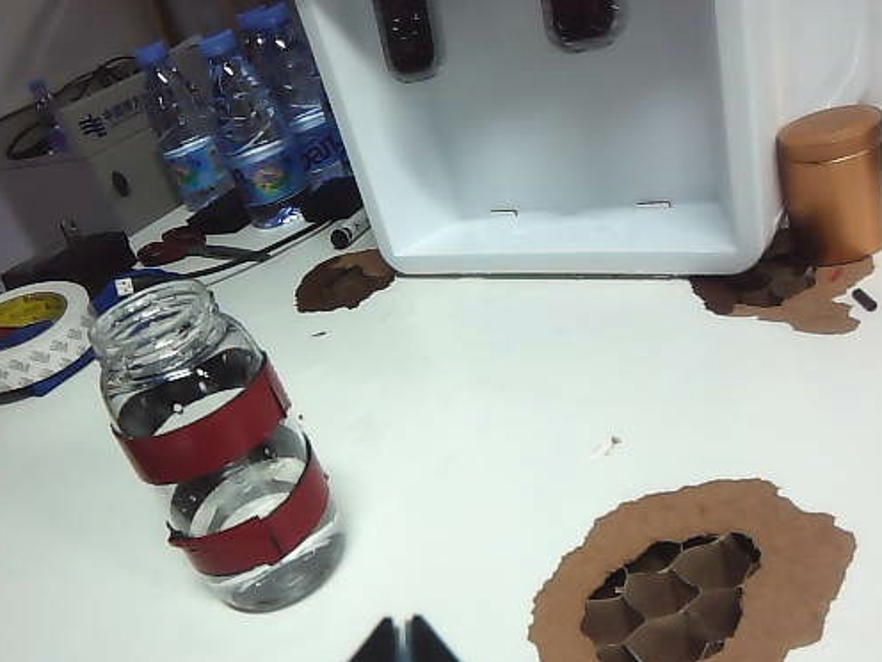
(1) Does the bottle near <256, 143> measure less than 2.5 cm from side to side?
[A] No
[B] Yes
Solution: A
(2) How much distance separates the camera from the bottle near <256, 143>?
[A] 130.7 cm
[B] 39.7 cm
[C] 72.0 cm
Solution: C
